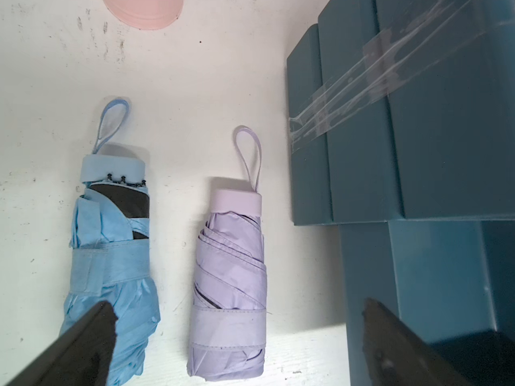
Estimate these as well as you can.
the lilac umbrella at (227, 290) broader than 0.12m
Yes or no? no
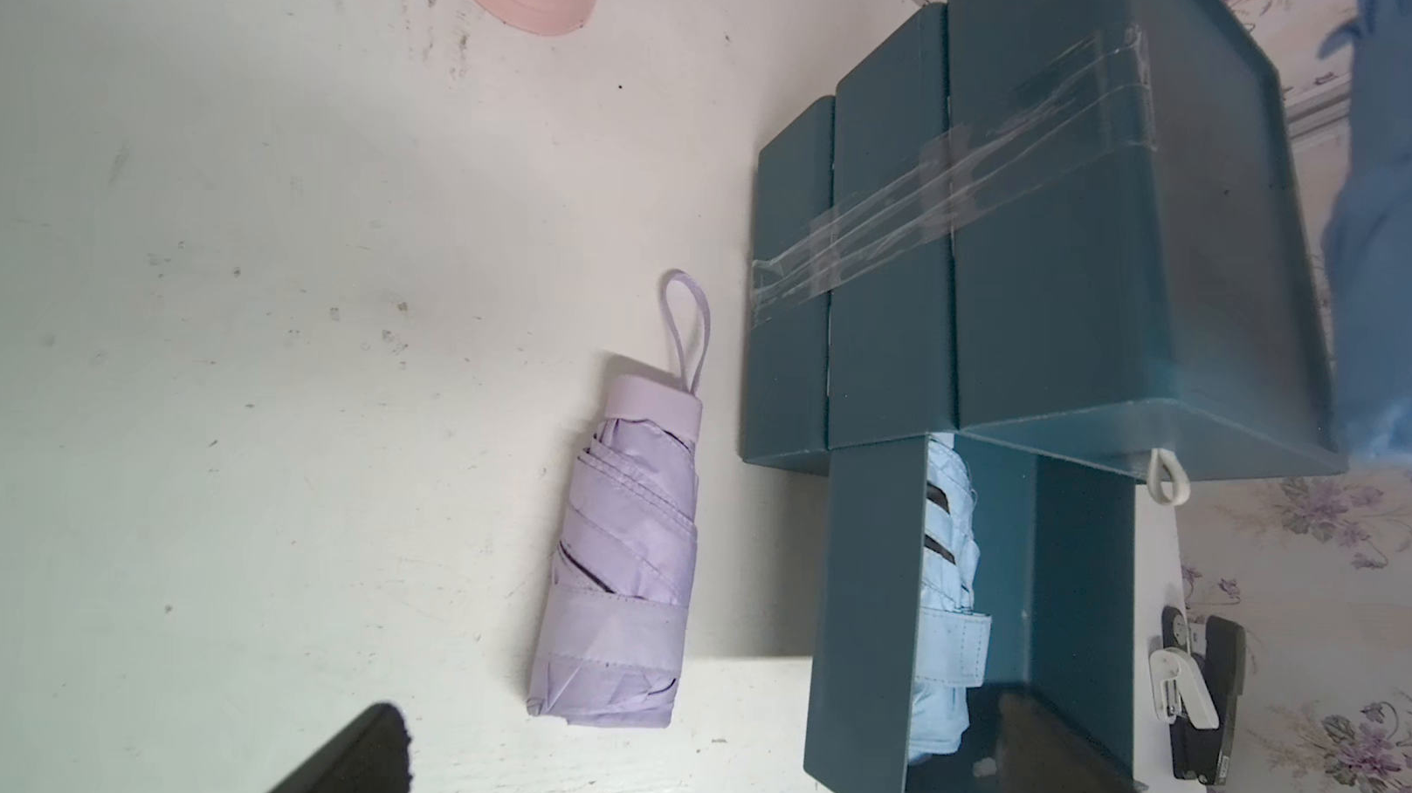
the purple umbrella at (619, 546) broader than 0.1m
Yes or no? no
